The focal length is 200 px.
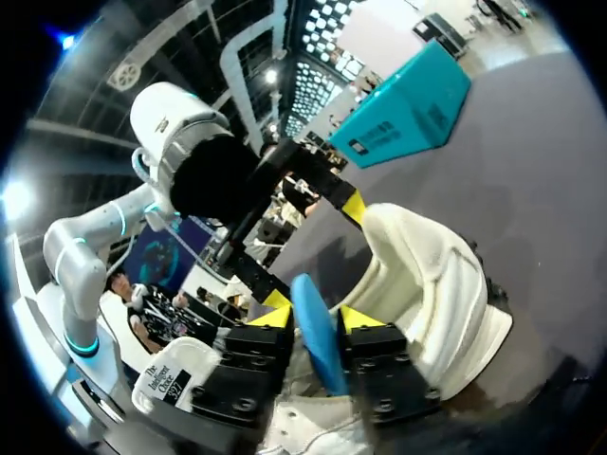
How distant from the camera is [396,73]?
43.2cm

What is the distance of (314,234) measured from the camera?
0.605 m

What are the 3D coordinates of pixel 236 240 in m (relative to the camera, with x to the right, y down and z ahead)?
(-0.073, 0.006, 0.172)

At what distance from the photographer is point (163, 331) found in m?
0.949

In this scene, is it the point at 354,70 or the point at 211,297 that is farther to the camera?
the point at 354,70

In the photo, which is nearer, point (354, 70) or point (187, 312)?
point (187, 312)

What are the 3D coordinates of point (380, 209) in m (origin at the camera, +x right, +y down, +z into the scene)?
(0.032, -0.011, 0.094)

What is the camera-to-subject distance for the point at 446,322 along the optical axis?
0.069m

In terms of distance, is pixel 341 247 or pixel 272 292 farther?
pixel 341 247

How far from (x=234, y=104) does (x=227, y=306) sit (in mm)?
6013

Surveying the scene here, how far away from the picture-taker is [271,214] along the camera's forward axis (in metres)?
3.079

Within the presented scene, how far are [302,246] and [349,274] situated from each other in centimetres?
34.1

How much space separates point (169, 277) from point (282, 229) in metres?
1.541

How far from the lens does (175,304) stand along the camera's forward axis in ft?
3.591

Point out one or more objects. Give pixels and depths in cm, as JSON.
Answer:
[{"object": "insole", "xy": [318, 336], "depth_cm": 8.8}]

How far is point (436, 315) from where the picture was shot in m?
0.072

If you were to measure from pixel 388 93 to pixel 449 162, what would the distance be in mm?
151

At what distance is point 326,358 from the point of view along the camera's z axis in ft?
0.271
